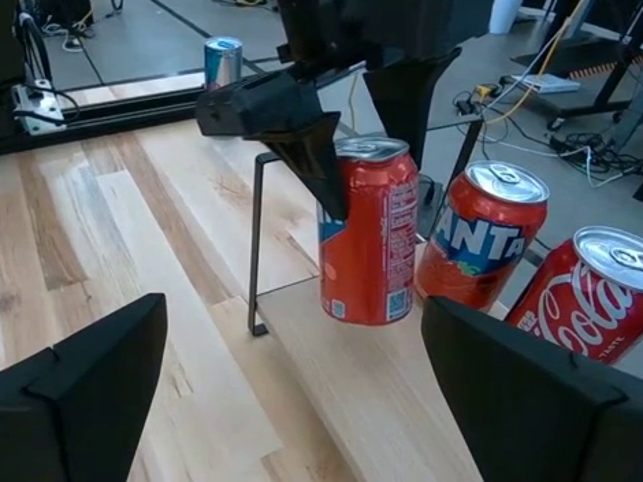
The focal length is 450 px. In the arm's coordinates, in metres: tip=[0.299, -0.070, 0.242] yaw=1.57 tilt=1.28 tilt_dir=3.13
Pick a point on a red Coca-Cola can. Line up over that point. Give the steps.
Red Coca-Cola can: at (593, 297)
Spot straight below the gripper: below the image
Error right in the image ≈ 0.189 m
Error up in the image ≈ 0.108 m
Image right, in the arm's axes = (cos(yaw), sin(yaw)) = (cos(1.57), sin(1.57)) = (0.001, 1.000)
Image up, in the arm's axes = (-sin(yaw), cos(yaw)) = (-1.000, 0.001)
Move = error right × image right + error up × image up = 0.189 × (0.001, 1.000) + 0.108 × (-1.000, 0.001) = (-0.108, 0.189) m
New position = tip + move = (0.299, -0.070) + (-0.108, 0.189) = (0.191, 0.119) m
Length of the move = √((-0.108)² + 0.189²) = 0.218 m
Lined up already (within 0.02 m)? 0.218 ≥ 0.02, so no
